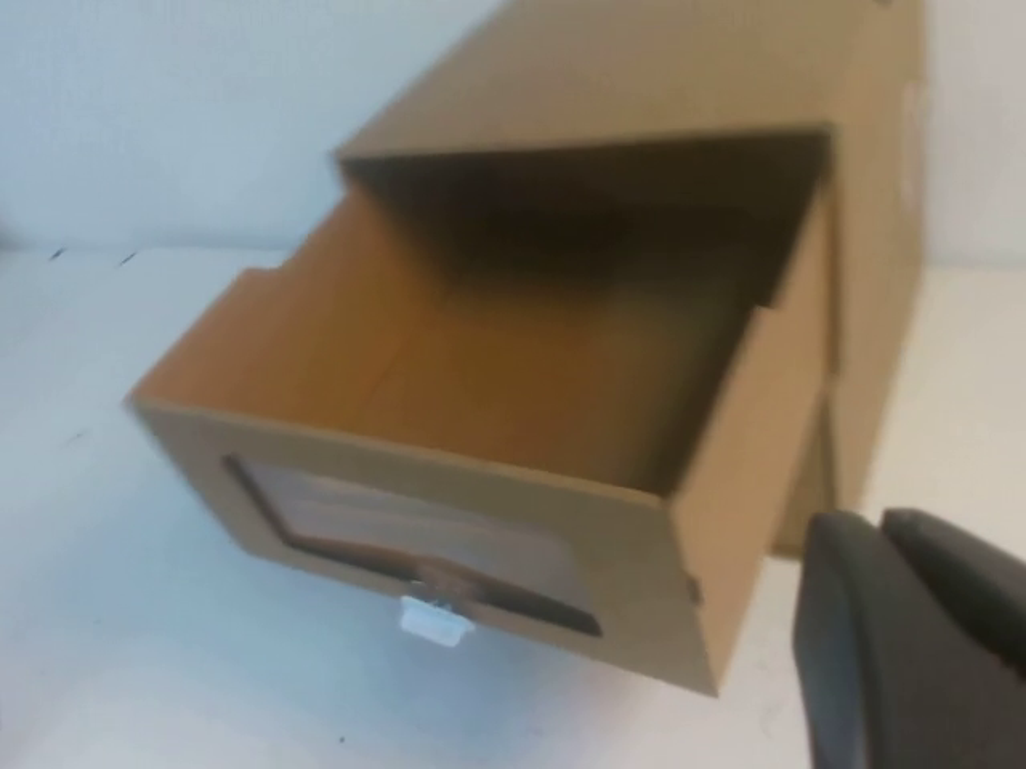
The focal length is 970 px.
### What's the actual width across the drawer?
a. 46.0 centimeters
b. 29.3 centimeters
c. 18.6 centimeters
b. 29.3 centimeters

